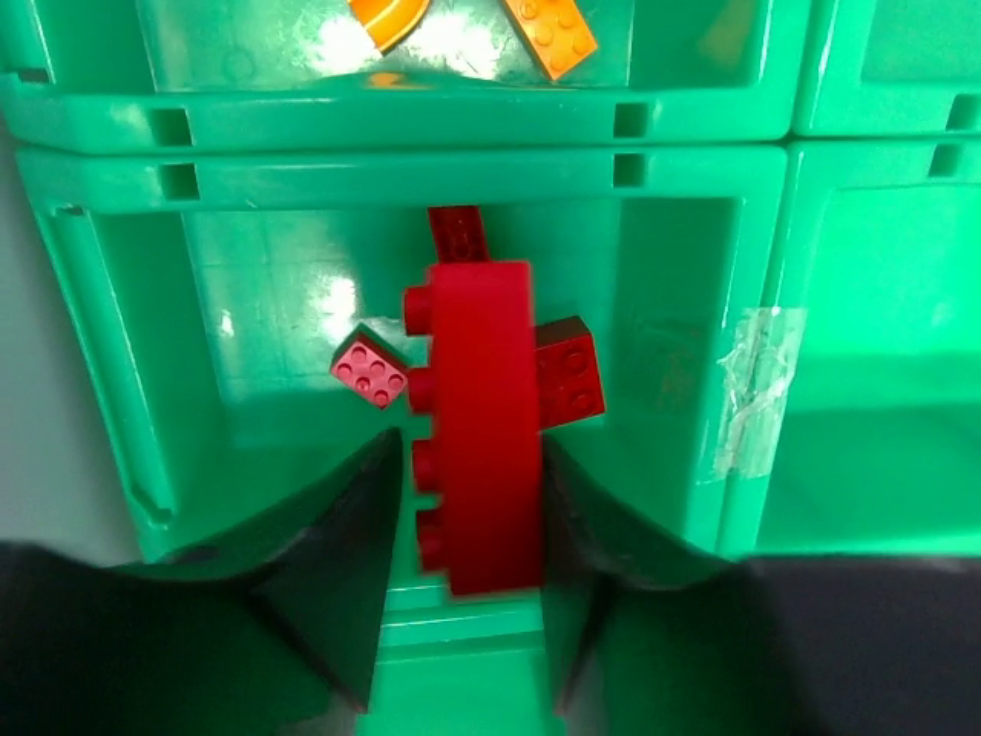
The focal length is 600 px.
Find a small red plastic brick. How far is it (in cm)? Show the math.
Position in the image: (570, 390)
Edges: (556, 323), (574, 421)
Span in the image = sqrt((574 - 556)^2 + (421 - 323)^2) = 100 px
True span ≈ 3.5 cm
Distance from the camera = focal length * true span / span in the image = 600 * 3.5 / 100 = 21.0 cm
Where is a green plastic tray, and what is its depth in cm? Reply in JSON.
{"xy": [100, 75], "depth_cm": 14.9}
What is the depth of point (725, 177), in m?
0.125
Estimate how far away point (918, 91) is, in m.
0.122
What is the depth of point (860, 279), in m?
0.224
